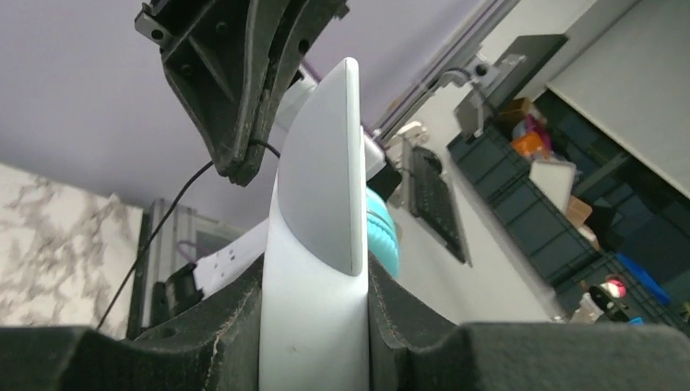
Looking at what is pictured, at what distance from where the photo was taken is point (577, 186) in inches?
103.16

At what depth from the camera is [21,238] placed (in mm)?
587

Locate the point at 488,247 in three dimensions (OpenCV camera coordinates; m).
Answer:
(0.871, 0.318, 2.429)

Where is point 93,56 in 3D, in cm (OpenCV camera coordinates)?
(-39.3, -21.7, 61.6)

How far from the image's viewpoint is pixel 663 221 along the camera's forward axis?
227.0cm

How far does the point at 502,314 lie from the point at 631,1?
2215 mm

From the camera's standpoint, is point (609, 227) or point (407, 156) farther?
point (609, 227)

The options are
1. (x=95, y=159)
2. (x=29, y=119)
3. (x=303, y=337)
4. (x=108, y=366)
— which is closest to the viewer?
(x=108, y=366)

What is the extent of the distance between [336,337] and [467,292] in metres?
2.525

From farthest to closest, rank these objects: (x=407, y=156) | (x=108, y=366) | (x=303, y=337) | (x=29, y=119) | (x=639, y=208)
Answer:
(x=639, y=208) → (x=407, y=156) → (x=29, y=119) → (x=303, y=337) → (x=108, y=366)

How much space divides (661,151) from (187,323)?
297.2 cm

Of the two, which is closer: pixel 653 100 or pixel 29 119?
pixel 29 119

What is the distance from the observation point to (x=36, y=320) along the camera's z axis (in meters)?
0.525

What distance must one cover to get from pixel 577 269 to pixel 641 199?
0.743 metres

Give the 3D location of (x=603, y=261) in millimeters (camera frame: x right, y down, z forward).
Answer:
(1276, 326, 1964)

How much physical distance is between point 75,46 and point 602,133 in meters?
2.907

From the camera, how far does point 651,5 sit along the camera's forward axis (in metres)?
2.618

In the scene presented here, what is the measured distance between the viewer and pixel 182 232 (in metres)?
0.813

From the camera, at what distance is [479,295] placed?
2385mm

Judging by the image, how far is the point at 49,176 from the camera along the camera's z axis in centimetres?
72.4

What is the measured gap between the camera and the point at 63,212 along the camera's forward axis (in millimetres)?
664

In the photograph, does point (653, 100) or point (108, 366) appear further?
point (653, 100)

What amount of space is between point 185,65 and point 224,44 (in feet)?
0.080
